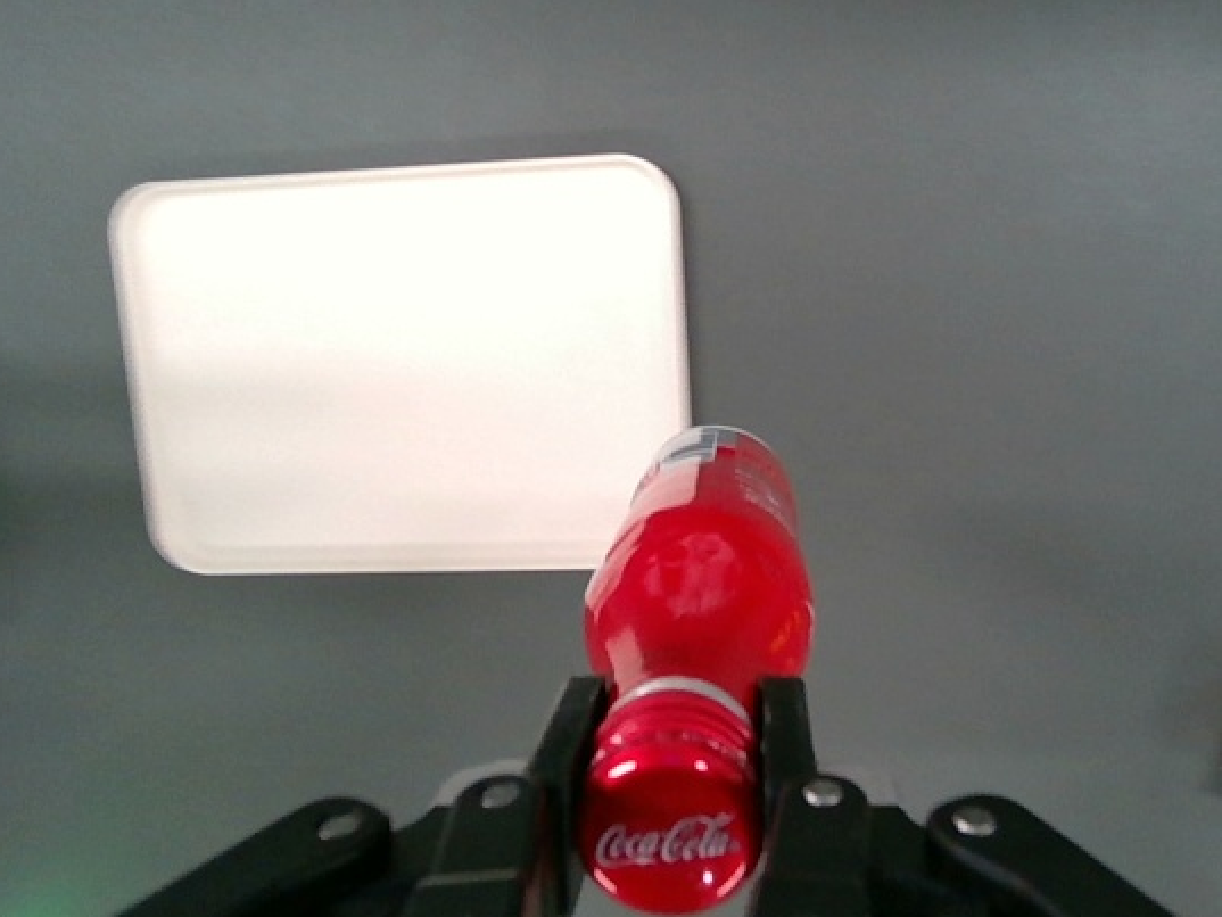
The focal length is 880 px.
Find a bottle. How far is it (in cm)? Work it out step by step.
Location: (699, 599)
Edge pixels: (595, 667), (800, 673)
Size in the image = sqrt((800 - 595)^2 + (673 - 667)^2) = 205 px
Actual size ≈ 3.9 cm
Depth = focal length * actual size / size in the image = 880 * 3.9 / 205 = 16.7 cm
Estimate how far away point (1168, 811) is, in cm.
58.4
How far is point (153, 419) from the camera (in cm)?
59.0
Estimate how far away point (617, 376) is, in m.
0.57
